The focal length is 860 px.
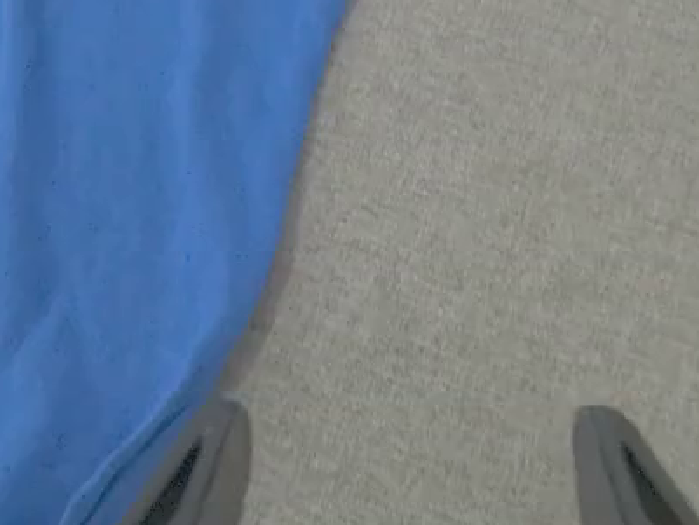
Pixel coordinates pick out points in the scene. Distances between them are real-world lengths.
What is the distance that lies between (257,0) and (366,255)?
0.088m

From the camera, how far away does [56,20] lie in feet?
0.869

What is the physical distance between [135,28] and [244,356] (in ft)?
0.345

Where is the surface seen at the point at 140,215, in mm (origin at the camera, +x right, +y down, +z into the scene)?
(-54, -12, 230)

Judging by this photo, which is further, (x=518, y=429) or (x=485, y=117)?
(x=485, y=117)

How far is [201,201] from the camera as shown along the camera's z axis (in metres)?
0.234

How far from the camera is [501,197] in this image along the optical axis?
0.795 feet

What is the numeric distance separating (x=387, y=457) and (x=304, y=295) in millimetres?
50

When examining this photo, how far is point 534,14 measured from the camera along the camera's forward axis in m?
0.279

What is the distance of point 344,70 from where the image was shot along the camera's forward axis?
269 millimetres

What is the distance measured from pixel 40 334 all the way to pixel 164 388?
32mm

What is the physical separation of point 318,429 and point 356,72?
4.48 inches

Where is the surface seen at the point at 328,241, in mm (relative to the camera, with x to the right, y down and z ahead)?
(-5, -6, 237)

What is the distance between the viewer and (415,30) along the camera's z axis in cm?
27.6

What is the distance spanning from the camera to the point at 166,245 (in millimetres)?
229

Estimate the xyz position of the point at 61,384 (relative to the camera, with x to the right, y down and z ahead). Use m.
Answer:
(-0.068, 0.029, 0.208)

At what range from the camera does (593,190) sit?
243 mm

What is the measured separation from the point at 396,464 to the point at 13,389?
0.302 feet

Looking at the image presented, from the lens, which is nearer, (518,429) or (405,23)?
(518,429)

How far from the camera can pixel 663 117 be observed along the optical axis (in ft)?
0.840
